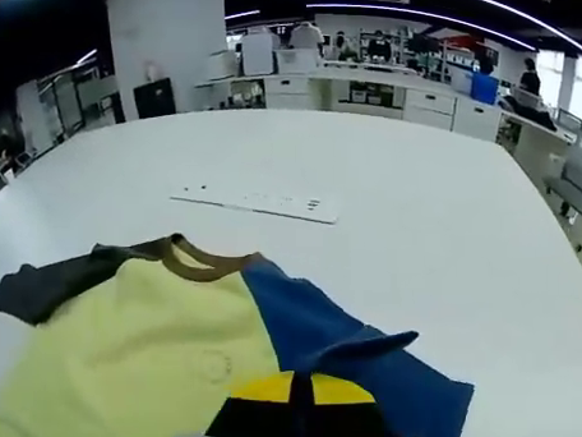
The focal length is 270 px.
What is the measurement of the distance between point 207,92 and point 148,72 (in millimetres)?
671

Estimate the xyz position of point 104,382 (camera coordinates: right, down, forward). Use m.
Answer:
(-0.178, 0.147, 0.172)

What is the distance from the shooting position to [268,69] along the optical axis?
201.8cm

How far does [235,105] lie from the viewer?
2674 millimetres

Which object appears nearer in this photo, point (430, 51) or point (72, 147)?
point (72, 147)

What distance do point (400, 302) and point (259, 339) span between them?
0.468 ft

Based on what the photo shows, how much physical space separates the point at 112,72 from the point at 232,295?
10.905ft

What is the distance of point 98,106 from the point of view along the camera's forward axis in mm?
3990

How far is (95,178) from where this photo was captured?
0.581 m

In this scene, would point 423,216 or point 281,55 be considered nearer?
point 423,216

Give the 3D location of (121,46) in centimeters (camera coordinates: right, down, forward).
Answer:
(-174.8, -186.2, 198.3)

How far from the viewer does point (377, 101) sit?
3965mm

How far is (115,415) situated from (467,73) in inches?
108.40

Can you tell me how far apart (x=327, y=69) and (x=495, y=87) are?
151.1cm

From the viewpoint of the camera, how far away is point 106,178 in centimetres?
56.6

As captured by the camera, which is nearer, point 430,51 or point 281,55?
point 281,55

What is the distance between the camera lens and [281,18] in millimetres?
4420

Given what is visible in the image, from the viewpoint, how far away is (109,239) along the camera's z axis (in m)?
0.358

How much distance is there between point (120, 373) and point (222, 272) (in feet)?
0.494

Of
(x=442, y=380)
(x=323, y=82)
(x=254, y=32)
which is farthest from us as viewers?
(x=323, y=82)

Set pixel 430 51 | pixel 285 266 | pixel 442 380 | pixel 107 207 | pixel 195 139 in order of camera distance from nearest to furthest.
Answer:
1. pixel 442 380
2. pixel 285 266
3. pixel 107 207
4. pixel 195 139
5. pixel 430 51

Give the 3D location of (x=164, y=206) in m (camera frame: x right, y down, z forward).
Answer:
(-0.214, -0.024, 0.421)

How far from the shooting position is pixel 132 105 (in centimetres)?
234.8
